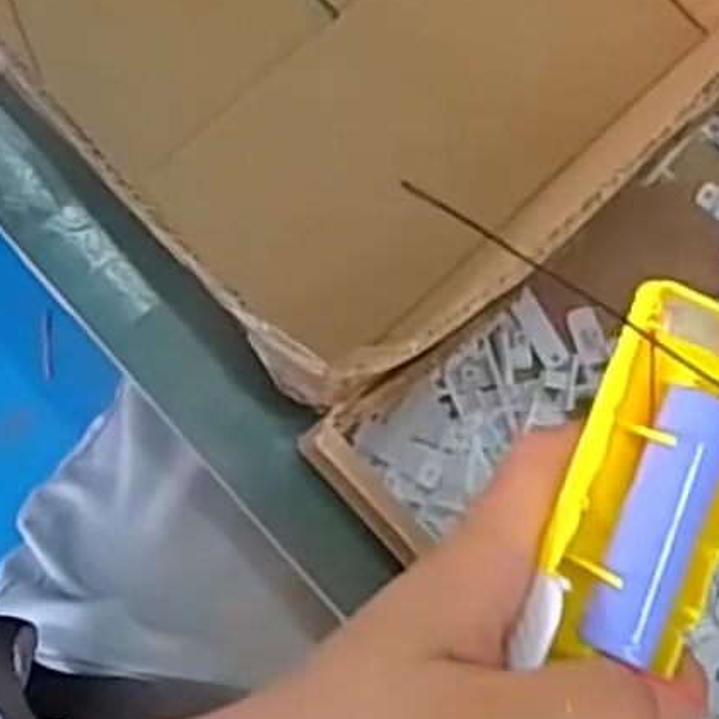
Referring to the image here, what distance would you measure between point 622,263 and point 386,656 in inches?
7.70

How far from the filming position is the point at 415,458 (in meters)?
0.384

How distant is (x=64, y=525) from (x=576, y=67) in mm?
327

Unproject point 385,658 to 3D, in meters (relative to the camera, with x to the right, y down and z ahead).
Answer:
(0.005, 0.066, 0.266)

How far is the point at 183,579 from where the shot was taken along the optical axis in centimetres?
54.5

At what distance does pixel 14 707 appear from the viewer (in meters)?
0.441

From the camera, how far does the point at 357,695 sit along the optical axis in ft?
0.858

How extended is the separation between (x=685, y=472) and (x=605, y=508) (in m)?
0.022

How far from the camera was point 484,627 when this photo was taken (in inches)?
11.03

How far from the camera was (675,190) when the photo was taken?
42.9cm

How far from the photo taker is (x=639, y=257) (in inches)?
16.22

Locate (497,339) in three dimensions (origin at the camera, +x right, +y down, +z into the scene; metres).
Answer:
(0.048, -0.008, 0.410)

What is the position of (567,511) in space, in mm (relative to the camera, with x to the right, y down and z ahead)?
(51, 36, 293)

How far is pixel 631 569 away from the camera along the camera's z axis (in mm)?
291

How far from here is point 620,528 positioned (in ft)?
0.961
